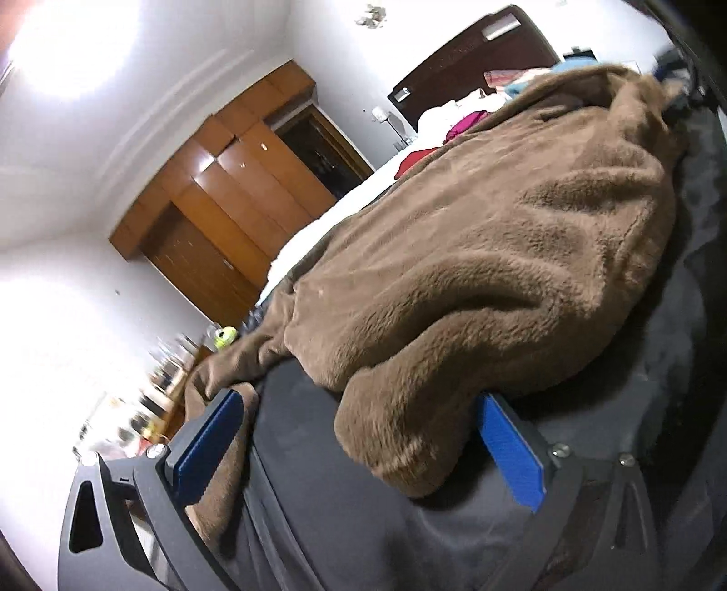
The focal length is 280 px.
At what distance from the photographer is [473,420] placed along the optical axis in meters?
0.10

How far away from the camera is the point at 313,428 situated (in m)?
0.21

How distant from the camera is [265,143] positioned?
295.1 centimetres

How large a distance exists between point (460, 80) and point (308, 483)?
7.450ft

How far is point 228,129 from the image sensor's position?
2.73 m

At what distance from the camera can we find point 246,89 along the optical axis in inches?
102.40

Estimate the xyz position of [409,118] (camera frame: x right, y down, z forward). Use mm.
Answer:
(511, -1911, 2273)

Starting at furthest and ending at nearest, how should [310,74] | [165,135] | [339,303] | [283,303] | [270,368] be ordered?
[310,74], [165,135], [283,303], [270,368], [339,303]

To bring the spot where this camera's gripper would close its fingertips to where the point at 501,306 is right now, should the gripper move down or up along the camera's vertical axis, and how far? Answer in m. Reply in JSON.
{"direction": "up", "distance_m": 0.036}

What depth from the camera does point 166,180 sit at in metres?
2.69

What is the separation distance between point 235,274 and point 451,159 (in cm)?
390.9

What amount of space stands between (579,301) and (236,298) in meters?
4.28

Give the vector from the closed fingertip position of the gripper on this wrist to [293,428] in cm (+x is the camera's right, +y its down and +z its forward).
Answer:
(-5.6, 6.9, 9.5)

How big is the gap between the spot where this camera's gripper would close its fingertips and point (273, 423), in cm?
16.5

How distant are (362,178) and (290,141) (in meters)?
1.35

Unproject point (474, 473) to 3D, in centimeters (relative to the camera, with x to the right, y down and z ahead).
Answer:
(5.4, 7.6, 10.7)

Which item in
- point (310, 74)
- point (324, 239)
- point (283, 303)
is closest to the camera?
point (283, 303)

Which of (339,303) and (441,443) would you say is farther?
(339,303)

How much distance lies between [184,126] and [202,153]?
0.53m

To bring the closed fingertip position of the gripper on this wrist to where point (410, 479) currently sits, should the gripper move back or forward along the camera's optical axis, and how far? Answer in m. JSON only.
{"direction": "back", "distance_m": 0.030}

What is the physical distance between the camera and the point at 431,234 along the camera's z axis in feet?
0.89

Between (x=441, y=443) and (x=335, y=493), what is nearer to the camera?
(x=441, y=443)

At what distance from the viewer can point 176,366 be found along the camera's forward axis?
1.99 metres

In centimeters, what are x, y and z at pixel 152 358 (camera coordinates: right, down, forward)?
(-203.5, 48.1, 220.2)

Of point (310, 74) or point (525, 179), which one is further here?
point (310, 74)

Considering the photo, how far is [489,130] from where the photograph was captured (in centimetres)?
38.2

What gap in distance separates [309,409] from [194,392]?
0.21 metres
